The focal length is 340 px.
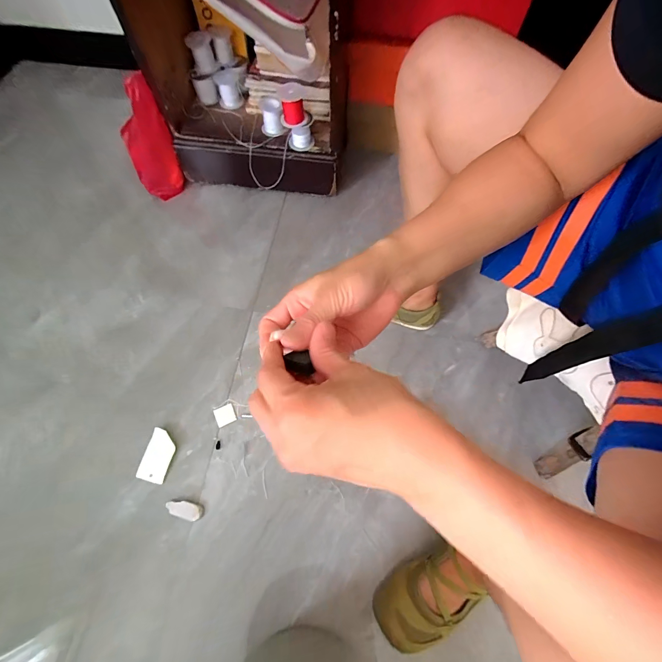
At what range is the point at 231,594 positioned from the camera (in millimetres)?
511

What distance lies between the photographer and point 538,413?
2.114 ft

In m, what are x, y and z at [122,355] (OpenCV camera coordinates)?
(-0.420, 0.050, 0.677)

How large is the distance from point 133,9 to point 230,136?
11.48 inches

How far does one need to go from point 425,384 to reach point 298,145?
0.580 m

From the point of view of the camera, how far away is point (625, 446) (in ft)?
1.006

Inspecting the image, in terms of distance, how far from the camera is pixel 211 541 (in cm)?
54.6

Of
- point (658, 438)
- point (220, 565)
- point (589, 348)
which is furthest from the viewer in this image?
point (220, 565)

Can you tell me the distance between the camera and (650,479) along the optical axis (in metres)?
0.262

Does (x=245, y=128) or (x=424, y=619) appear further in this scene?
(x=245, y=128)

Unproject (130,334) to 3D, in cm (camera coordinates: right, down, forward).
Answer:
(-41.5, 0.7, 69.5)

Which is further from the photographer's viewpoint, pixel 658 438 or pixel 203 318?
pixel 203 318

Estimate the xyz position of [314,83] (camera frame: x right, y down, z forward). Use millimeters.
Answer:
(-37, -538, 732)

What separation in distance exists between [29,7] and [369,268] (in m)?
1.292

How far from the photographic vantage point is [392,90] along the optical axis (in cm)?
77.7

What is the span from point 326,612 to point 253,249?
0.699 meters

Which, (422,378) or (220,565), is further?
(422,378)

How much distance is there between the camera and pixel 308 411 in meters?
0.171

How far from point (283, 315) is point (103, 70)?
1348 mm

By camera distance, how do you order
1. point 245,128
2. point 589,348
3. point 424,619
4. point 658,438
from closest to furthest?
point 658,438
point 589,348
point 424,619
point 245,128

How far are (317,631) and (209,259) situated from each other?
72.8cm

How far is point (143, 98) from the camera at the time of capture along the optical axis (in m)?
0.677

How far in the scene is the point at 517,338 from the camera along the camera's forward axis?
1.817 ft
